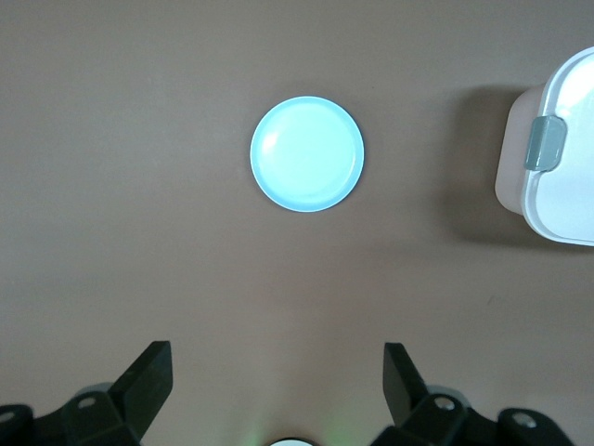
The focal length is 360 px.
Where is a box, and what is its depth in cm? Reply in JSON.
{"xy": [556, 153], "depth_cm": 43.7}
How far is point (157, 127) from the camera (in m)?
0.61
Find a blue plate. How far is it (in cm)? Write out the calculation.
Pixel: (306, 153)
Edges: (307, 96), (307, 212)
Span in the image = 212 - 96 = 116 px
Actual span ~ 18.7 cm
Distance = focal length * actual span / span in the image = 360 * 18.7 / 116 = 58.0 cm
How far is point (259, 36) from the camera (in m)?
0.57
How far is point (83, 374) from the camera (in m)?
0.70
